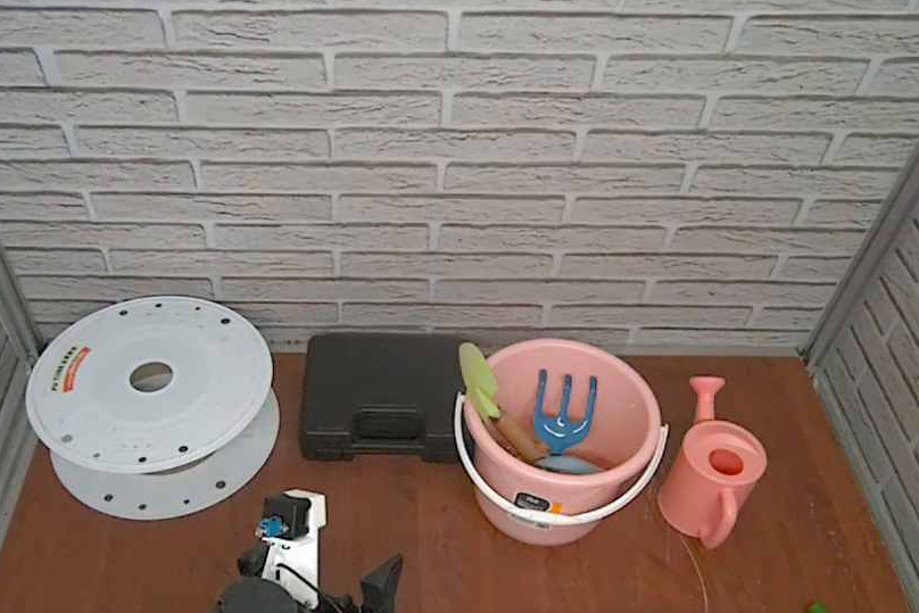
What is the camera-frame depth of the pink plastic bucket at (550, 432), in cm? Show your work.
Edge pixels: (477, 505), (624, 358)
Physical span ≈ 24.7 cm
Span in the image = sqrt((624 - 477)^2 + (505 - 358)^2) = 208 px
Focal length ≈ 820 px
Depth = focal length * physical span / span in the image = 820 * 24.7 / 208 = 97.4 cm
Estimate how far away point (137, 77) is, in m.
0.94
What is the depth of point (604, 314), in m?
1.22
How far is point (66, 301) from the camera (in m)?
1.21
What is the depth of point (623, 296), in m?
1.20
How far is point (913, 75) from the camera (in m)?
0.94
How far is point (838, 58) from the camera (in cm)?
92.4
